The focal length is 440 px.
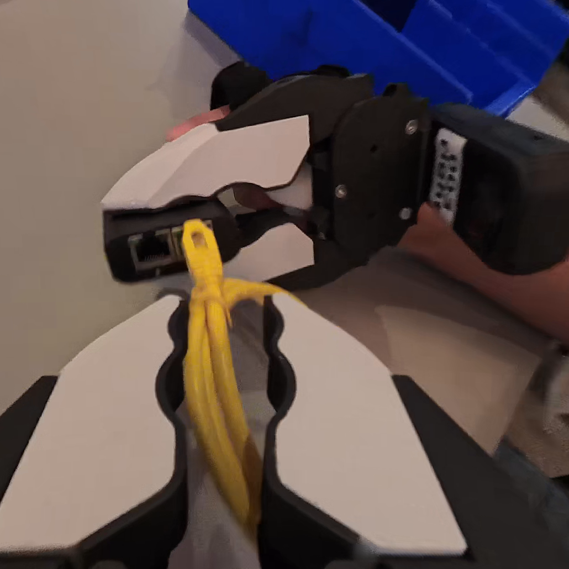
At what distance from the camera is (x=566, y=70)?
2482mm

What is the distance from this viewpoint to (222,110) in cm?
20.6

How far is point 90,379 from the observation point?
0.09m

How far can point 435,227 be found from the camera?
0.32 meters

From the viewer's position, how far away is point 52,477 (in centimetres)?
6.5

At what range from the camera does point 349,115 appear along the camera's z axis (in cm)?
20.3

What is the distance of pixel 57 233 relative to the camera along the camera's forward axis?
27.5 centimetres

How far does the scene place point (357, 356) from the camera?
0.330ft

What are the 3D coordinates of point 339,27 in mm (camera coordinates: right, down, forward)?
(36, -183, 357)

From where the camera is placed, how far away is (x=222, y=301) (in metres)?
0.14
